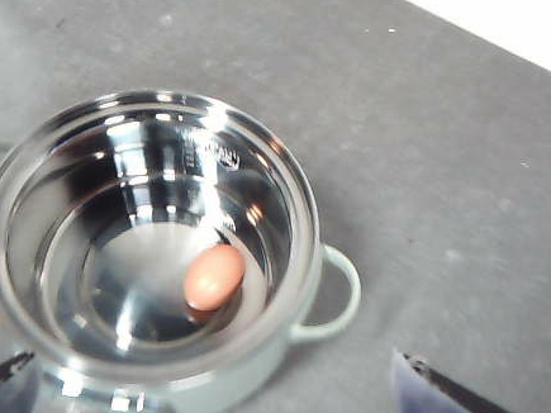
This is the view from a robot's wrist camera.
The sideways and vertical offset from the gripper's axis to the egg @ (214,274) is 0.9 centimeters left and 10.6 centimeters down.
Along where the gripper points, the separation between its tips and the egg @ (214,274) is 30.5 centimeters.
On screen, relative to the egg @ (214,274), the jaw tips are lower.
